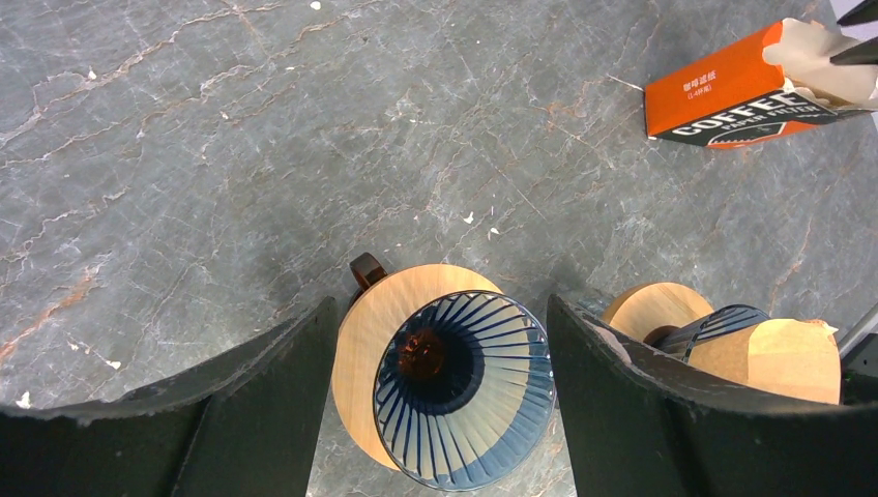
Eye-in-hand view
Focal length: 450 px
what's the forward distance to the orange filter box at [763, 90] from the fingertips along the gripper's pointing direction 23.0cm.
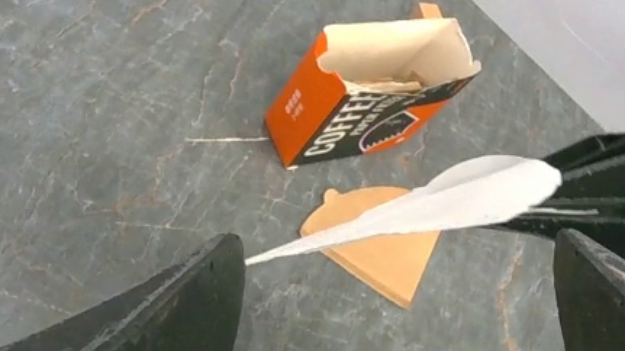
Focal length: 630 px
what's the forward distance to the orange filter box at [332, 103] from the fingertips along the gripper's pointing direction 24.6cm.
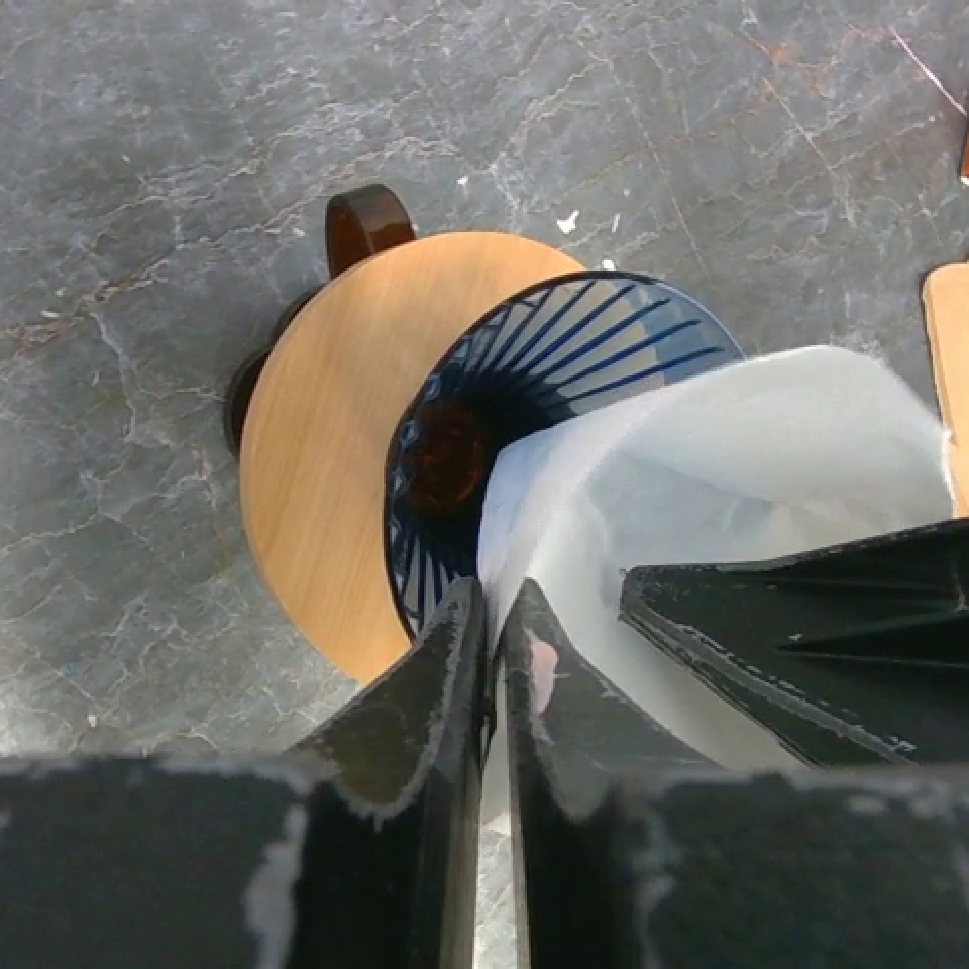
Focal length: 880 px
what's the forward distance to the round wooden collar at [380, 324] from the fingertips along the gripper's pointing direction 8.0cm.
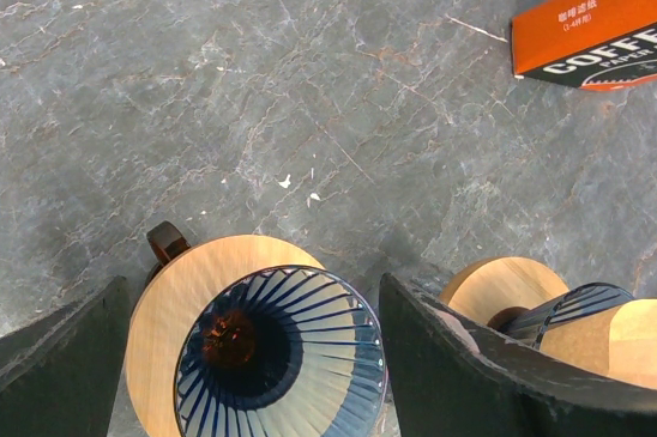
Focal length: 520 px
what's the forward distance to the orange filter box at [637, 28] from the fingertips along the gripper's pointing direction 25.0cm.
